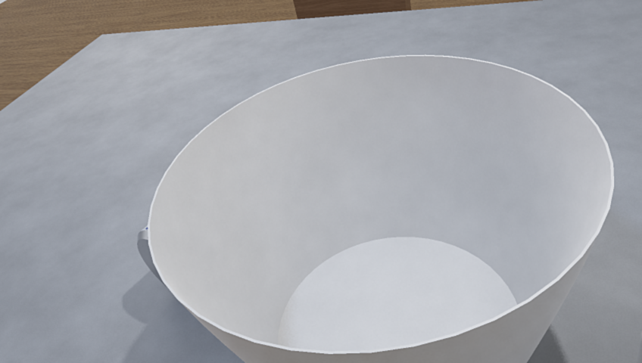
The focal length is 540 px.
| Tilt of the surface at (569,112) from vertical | 10 degrees |
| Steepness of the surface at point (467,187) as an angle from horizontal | 76 degrees |
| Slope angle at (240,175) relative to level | 77 degrees |
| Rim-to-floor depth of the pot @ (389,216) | 0.140 metres |
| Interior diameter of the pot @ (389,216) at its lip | 0.230 metres |
